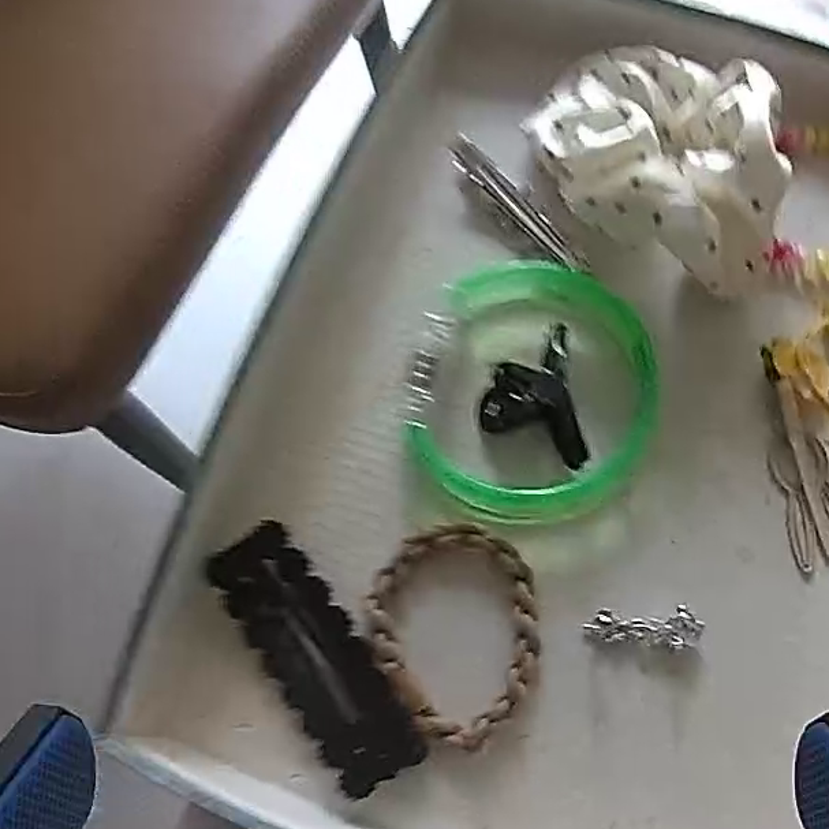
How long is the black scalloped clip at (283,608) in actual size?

About 8.0 centimeters

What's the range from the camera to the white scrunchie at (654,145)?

About 23.1 centimeters

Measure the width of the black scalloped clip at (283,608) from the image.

About 2.7 centimeters

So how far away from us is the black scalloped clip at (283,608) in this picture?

About 23.6 centimeters

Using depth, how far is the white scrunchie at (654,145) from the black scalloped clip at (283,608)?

About 17.4 centimeters

